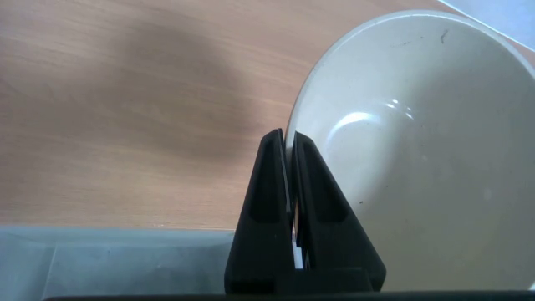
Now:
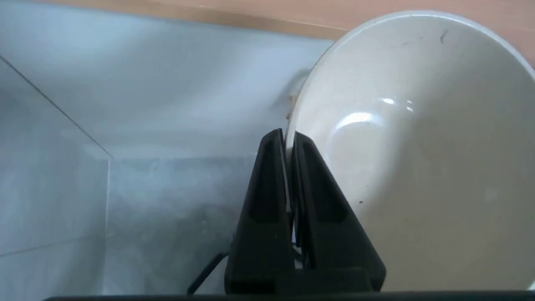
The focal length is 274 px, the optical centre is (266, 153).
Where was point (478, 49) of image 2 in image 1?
moved
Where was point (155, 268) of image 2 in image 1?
out of view
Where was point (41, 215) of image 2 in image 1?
out of view
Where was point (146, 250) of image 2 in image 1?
out of view
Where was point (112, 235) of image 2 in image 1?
out of view
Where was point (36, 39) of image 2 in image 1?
out of view
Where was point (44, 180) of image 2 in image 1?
out of view
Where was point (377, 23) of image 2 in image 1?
moved
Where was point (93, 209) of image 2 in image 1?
out of view
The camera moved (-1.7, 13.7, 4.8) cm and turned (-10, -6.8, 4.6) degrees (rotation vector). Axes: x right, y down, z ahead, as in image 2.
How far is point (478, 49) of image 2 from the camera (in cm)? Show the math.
In image 1: it moved, so can't triangulate
Depth ≈ 12.2 cm
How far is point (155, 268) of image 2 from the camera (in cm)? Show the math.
In image 1: out of view, so can't triangulate
Depth ≈ 78.3 cm
